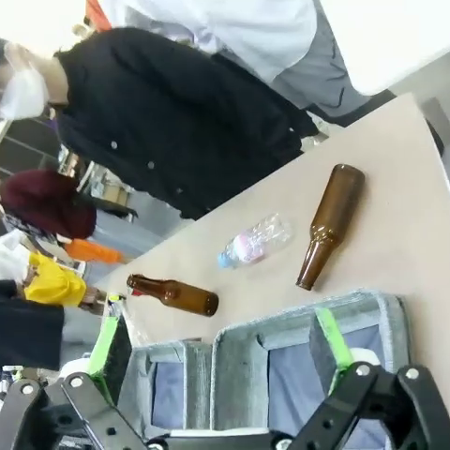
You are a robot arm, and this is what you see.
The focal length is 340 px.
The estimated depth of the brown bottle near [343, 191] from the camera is 480 millimetres.
